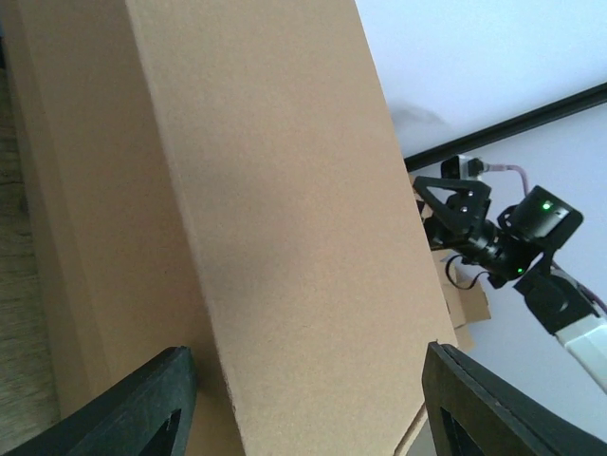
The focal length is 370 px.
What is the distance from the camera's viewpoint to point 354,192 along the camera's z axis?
177mm

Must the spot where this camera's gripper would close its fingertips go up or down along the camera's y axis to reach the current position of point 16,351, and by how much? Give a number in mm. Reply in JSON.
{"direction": "down", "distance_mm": 33}

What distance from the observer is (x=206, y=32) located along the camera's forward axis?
0.122m

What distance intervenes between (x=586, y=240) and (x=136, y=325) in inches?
32.38

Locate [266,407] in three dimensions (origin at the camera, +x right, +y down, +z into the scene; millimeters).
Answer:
(-11, 48, 101)

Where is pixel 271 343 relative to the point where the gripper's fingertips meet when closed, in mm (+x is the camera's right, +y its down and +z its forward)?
(-11, -2, 14)

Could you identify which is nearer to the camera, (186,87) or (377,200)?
(186,87)

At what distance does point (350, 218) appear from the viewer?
167mm

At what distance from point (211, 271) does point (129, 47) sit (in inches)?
2.60

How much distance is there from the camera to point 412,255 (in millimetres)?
215

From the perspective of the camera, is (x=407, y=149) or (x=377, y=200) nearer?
(x=377, y=200)

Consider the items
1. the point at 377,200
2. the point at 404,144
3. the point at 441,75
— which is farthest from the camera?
the point at 404,144

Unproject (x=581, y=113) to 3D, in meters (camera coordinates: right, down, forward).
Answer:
(0.518, -0.222, 0.693)

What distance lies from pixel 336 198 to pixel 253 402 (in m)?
0.091

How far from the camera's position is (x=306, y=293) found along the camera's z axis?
0.422 ft

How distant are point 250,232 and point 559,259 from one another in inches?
31.33

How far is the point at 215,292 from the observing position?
98 millimetres

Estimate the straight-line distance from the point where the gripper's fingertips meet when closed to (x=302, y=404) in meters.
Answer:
0.025

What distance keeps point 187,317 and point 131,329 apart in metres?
0.035

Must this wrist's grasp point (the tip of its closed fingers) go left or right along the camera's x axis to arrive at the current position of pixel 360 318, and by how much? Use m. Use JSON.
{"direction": "right", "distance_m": 0.021}

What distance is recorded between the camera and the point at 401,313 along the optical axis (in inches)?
7.25

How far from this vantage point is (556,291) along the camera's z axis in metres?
0.427

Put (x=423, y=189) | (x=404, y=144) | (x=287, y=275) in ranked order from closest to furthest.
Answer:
1. (x=287, y=275)
2. (x=423, y=189)
3. (x=404, y=144)

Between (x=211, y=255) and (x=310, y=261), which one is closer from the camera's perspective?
(x=211, y=255)

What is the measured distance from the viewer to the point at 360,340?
148mm

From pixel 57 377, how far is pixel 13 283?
60mm

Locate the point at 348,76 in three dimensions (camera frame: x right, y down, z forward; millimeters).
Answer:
(23, -87, 209)
